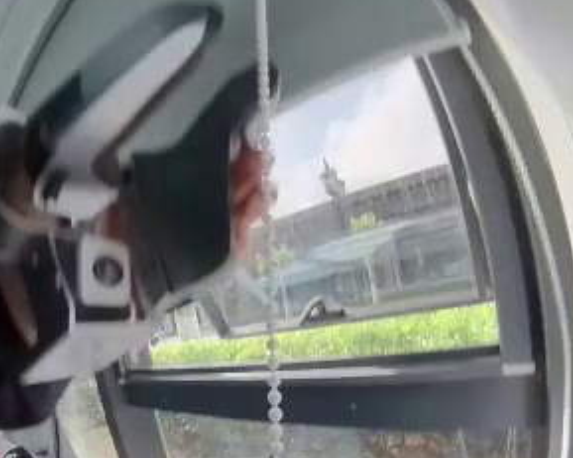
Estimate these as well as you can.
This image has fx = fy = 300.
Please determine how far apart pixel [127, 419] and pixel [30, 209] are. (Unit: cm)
77.1 centimeters

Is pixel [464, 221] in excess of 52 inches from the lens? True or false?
False

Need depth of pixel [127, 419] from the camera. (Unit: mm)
619 millimeters

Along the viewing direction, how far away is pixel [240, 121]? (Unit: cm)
14.7 centimeters

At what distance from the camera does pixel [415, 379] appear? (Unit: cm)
29.7 centimeters

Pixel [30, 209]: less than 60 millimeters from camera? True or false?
False

